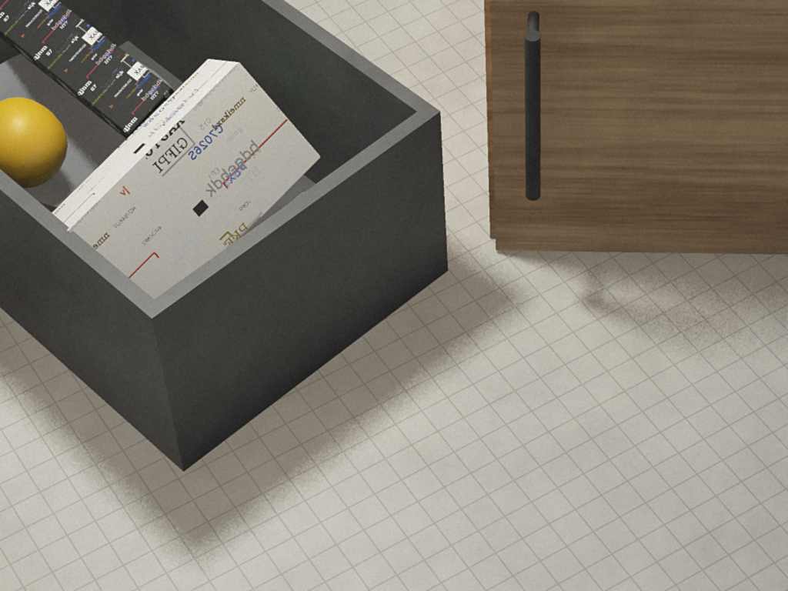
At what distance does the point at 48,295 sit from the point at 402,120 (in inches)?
10.96

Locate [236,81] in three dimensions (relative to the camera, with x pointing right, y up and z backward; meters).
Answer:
(-0.108, 0.146, -1.542)

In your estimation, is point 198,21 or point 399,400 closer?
point 399,400

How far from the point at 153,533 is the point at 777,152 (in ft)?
1.688

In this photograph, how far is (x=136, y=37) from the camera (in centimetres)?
185.1

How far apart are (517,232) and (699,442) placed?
0.720ft

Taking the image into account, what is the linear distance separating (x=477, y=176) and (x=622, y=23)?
0.271 m

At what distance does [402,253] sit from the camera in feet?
5.353

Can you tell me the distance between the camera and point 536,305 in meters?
1.667

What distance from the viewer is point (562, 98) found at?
1.572 metres

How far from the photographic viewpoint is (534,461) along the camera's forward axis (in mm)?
1576

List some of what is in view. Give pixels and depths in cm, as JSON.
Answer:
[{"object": "box", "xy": [189, 178], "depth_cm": 153.7}]

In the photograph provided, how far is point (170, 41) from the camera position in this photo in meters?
1.806

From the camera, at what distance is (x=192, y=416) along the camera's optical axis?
155.4 cm

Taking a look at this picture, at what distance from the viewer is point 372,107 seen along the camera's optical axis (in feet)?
5.284

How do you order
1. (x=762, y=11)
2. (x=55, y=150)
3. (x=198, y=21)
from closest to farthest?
(x=762, y=11)
(x=55, y=150)
(x=198, y=21)

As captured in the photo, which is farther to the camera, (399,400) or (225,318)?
(399,400)

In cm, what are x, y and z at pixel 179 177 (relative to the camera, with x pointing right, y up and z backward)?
(-14.6, 8.0, -153.4)
